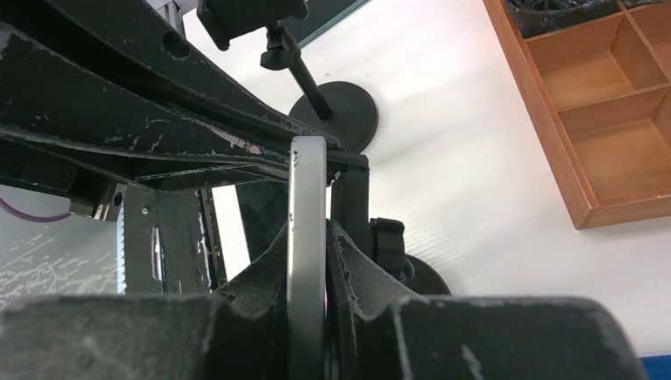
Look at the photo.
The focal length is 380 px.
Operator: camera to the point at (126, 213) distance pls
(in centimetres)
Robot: 49.4 centimetres
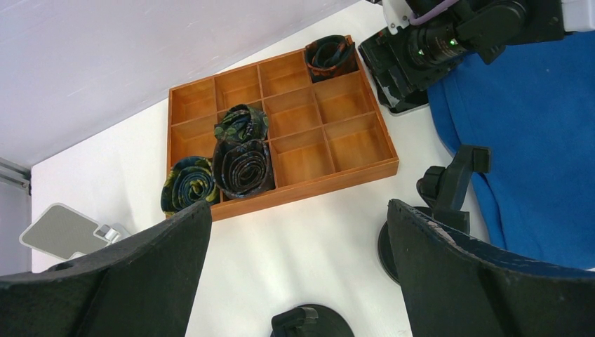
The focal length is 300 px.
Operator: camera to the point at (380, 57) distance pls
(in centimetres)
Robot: 41.3 centimetres
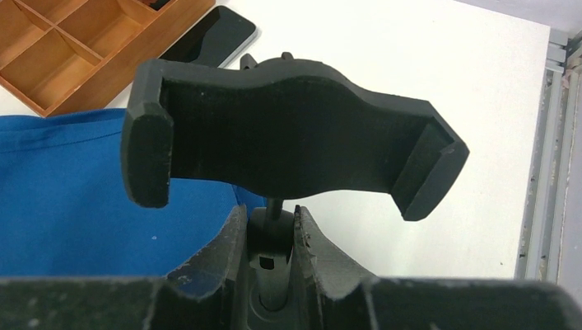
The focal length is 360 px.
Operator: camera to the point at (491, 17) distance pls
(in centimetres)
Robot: 48.7 centimetres
